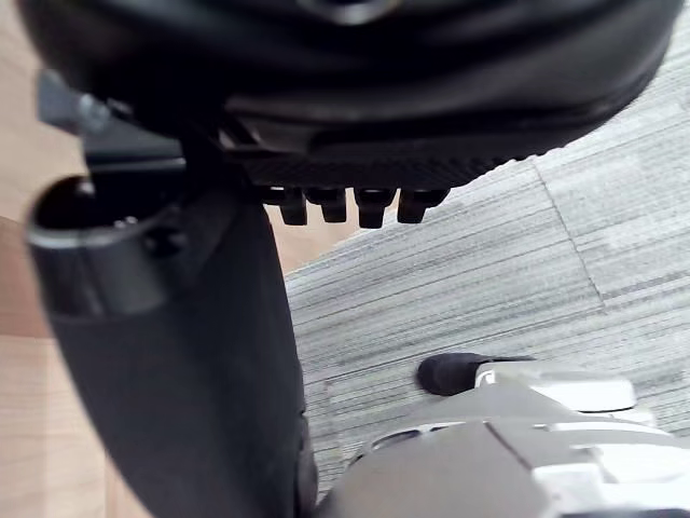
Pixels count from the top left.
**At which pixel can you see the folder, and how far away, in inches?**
Can't see any folder

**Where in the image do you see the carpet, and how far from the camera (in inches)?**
[485, 248], 23.1 inches

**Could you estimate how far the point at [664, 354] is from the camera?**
18.6 inches

